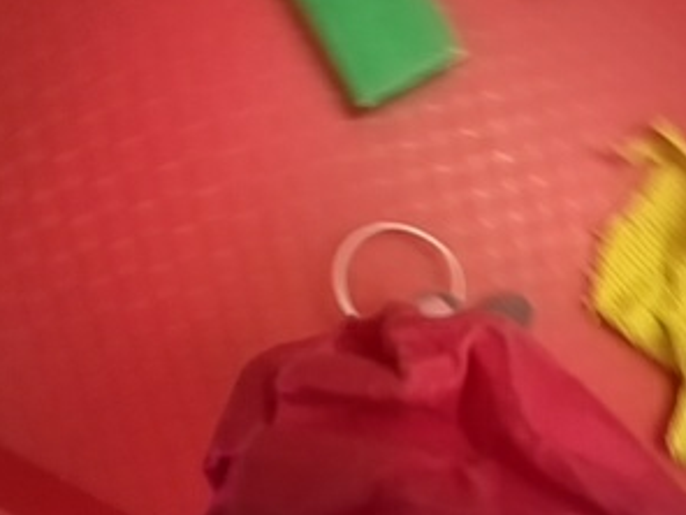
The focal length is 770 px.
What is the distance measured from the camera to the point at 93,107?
8.06 inches

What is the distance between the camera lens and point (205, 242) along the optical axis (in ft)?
0.68

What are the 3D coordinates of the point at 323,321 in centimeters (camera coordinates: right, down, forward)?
(-0.6, 1.7, 20.8)

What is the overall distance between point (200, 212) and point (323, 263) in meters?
0.03

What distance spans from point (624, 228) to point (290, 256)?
0.09m

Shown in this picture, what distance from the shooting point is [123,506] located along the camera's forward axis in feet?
0.69

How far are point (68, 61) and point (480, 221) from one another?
114mm

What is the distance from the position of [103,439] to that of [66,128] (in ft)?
0.27

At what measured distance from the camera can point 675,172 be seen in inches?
8.01

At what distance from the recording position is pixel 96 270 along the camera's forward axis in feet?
0.68

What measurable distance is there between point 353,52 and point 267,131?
1.22 inches

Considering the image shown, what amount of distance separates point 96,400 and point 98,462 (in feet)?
0.06

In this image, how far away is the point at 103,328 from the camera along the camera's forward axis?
0.21 m

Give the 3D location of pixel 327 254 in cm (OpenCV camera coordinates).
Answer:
(-0.4, -0.1, 20.8)

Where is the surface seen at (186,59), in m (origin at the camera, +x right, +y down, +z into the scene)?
(-0.040, -0.051, 0.204)

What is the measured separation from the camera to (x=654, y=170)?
0.679 ft

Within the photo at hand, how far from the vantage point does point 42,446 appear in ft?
0.69

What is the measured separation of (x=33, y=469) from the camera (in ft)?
0.69
